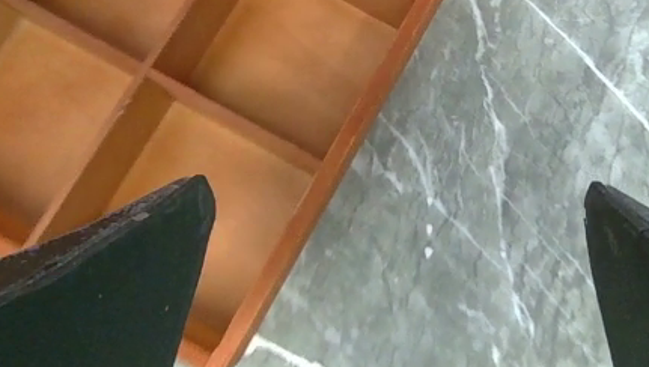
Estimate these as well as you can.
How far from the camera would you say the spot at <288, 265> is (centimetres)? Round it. The camera is 28 cm from the spot at <288, 265>.
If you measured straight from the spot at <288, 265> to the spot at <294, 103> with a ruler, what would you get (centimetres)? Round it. approx 8 cm
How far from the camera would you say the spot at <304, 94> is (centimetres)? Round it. I'd say 31 cm.
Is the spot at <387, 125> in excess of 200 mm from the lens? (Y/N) Y
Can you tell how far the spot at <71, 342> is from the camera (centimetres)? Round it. Looks like 10 cm.
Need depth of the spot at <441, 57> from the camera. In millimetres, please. It's 316 mm away.
